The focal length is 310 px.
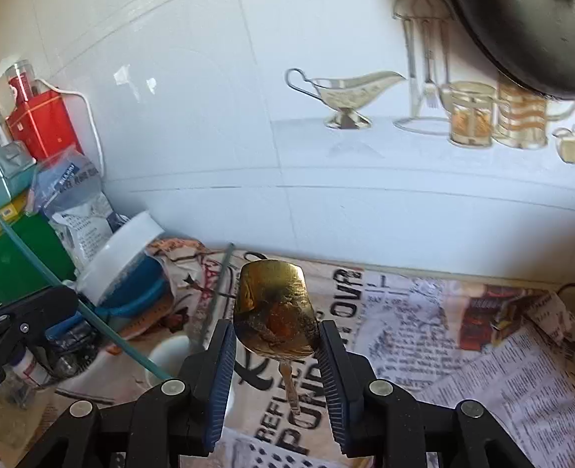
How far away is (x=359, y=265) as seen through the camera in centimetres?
45.4

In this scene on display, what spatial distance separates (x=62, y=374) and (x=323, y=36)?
1.982ft

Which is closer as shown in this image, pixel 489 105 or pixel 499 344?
pixel 489 105

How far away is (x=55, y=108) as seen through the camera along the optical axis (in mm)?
442

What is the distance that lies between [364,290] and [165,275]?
333mm

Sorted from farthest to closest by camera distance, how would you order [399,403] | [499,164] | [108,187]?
[108,187] > [499,164] > [399,403]

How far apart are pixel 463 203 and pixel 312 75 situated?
0.239 metres

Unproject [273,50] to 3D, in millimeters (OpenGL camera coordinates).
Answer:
(-14, 213, -312)

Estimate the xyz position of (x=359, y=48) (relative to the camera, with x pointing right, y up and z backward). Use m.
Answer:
(0.079, 0.199, -0.281)

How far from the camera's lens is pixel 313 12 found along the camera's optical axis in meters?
0.270

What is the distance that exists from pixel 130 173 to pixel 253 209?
25.7 cm

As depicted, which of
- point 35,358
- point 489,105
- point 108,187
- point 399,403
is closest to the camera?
point 399,403

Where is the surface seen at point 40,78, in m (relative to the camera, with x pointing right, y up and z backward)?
(-0.514, 0.345, -0.430)

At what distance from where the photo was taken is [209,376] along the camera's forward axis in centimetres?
8.1

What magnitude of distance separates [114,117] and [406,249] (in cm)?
51.9

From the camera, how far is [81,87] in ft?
1.392

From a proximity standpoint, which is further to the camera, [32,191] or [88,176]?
[88,176]

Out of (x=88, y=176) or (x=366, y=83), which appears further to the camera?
(x=88, y=176)

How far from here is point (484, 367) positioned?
31.7 cm

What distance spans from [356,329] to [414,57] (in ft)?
1.167

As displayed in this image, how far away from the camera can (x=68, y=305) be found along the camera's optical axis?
136 mm

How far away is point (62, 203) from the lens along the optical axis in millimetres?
397

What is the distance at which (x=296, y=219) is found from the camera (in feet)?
1.492
